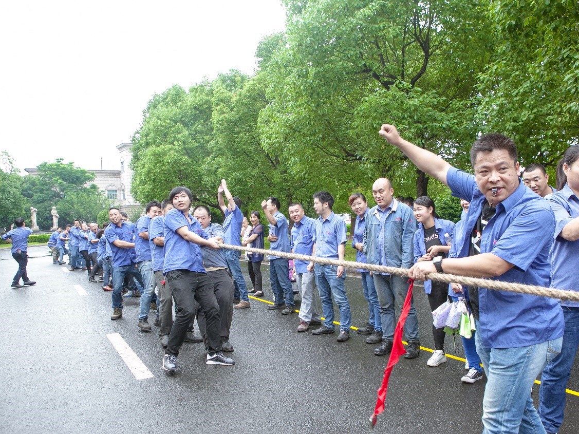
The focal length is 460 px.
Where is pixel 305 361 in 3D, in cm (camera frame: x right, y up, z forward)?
(20, -172, 545)

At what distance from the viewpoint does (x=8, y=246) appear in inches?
1889

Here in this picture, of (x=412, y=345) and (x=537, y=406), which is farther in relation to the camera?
(x=412, y=345)

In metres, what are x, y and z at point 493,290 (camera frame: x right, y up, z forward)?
(1.02, -0.37, 2.27)

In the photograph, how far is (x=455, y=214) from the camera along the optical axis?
2107cm

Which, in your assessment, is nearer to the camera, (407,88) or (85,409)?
(85,409)

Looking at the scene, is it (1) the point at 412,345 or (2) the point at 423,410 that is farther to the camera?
(1) the point at 412,345

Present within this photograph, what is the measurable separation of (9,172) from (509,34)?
282ft

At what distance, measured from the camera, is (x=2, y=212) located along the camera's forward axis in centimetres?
5837

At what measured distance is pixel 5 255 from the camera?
33.5 metres

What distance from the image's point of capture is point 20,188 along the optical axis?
74219 millimetres

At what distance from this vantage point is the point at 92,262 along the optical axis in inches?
683

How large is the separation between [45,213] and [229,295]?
78531 mm

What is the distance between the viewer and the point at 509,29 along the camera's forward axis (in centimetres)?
894

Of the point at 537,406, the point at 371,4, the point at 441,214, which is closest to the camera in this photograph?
the point at 537,406

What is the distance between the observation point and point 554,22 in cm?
819

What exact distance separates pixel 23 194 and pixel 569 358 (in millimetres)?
87828

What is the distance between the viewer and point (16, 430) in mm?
3919

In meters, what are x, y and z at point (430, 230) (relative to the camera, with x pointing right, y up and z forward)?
(1.73, -0.17, 5.54)

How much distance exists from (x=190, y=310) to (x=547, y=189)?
4.07m

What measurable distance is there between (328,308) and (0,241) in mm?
54456

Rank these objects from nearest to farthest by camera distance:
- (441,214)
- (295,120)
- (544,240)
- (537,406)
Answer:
(544,240)
(537,406)
(295,120)
(441,214)

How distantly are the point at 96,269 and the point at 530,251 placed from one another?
1418 centimetres
